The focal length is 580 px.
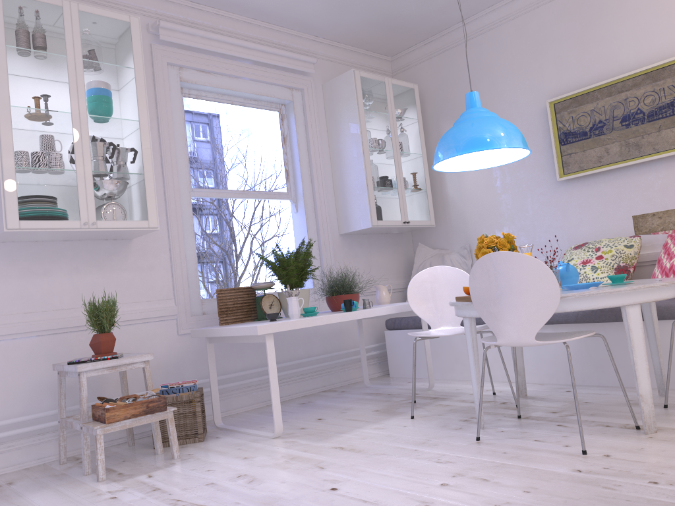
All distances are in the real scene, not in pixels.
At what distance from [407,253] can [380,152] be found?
1.11 meters

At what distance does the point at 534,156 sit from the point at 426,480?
3165mm

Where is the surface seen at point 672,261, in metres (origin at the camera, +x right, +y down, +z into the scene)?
(2.02, 0.05, 3.52)

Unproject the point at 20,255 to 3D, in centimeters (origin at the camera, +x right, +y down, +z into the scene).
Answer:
(-179, 2, 330)

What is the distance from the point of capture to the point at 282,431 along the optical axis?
10.4 feet

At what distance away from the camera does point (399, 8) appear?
15.2ft

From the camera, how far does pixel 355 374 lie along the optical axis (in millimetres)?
4863

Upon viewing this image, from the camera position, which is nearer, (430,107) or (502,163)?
(502,163)

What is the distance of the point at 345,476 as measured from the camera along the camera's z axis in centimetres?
237

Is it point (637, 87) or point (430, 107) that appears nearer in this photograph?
point (637, 87)

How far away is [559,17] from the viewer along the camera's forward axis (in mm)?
4441

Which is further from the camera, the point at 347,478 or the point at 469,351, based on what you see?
the point at 469,351

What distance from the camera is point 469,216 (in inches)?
201

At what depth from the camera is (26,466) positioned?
10.3ft

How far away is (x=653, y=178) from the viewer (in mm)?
3995

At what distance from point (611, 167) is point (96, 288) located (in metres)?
3.55

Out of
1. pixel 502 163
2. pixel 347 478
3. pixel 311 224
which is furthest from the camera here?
pixel 311 224

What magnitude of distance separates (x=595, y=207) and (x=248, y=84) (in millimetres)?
2784

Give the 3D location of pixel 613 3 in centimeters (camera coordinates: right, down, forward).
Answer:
(196, -177, 415)

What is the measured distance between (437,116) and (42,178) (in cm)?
345

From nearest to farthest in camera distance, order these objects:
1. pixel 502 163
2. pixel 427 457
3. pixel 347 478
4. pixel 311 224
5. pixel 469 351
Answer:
pixel 347 478 → pixel 427 457 → pixel 469 351 → pixel 502 163 → pixel 311 224

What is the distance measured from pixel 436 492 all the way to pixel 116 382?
2267 millimetres

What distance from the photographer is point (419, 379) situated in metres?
4.59
